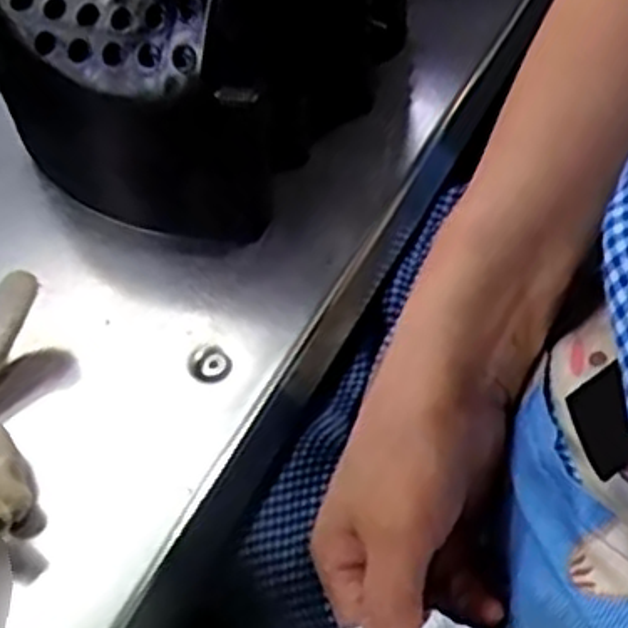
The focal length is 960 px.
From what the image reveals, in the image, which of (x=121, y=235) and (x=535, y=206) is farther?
(x=121, y=235)

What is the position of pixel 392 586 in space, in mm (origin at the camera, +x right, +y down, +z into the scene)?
(27, 92, 321)

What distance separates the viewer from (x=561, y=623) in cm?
31.8

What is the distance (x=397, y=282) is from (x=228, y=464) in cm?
18.0

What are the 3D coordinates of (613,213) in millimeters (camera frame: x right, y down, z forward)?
(77, -26, 245)

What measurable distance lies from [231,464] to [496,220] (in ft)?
0.480

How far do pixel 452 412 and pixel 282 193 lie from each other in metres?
0.180

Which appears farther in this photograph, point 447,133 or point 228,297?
point 447,133

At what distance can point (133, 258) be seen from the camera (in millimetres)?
462

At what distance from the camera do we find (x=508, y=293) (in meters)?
0.355

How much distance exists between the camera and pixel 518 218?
1.172ft

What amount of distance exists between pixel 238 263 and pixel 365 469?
149 mm

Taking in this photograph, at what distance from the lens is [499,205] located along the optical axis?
0.362 m

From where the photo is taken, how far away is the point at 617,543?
0.301 metres

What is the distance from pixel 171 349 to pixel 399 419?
0.135 m

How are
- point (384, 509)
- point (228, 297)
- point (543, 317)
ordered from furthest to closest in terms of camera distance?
1. point (228, 297)
2. point (543, 317)
3. point (384, 509)

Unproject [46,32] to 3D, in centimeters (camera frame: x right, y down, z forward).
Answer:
(-11.3, -11.9, 41.3)

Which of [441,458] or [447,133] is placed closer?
[441,458]

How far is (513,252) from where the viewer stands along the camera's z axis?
0.355 meters

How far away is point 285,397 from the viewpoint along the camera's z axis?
42.2 centimetres

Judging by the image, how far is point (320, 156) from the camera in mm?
495

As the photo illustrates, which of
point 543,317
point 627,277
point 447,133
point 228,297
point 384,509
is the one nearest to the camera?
point 627,277

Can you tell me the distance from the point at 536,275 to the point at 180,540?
0.563 ft
